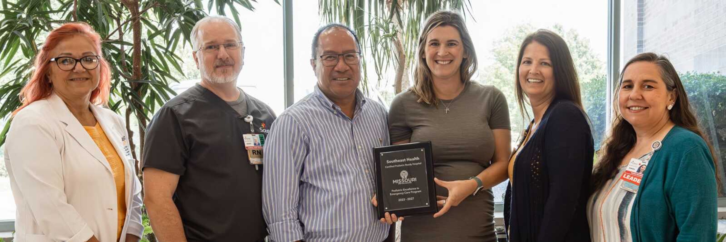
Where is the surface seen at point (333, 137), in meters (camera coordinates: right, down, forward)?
(-0.12, 0.06, 2.02)

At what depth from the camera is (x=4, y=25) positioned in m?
2.72

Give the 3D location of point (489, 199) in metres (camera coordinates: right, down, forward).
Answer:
(0.55, 0.34, 2.18)

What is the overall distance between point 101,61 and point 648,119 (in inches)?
88.1

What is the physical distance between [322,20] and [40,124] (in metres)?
2.15

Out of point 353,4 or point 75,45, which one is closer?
point 75,45

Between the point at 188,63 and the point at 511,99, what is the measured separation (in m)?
2.72

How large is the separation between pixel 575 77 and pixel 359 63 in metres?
0.87

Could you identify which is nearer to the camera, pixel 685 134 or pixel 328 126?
pixel 685 134

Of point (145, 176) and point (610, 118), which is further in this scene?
point (610, 118)

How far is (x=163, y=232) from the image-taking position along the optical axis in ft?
6.31

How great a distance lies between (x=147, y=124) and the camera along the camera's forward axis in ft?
10.5

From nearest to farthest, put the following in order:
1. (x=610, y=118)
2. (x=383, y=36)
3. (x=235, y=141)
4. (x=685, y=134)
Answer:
(x=685, y=134) → (x=235, y=141) → (x=383, y=36) → (x=610, y=118)

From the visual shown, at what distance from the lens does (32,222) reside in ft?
6.23

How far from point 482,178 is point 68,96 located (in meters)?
1.73

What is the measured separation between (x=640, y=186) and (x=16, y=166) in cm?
224

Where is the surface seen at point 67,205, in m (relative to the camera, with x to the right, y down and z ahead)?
(-1.10, 0.31, 1.88)

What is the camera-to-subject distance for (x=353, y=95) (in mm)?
2170

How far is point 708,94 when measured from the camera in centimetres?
423

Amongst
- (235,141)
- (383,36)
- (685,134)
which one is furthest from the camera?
(383,36)

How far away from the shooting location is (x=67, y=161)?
6.33 ft

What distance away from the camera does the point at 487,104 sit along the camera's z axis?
85.0 inches

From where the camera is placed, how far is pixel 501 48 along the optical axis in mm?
4242
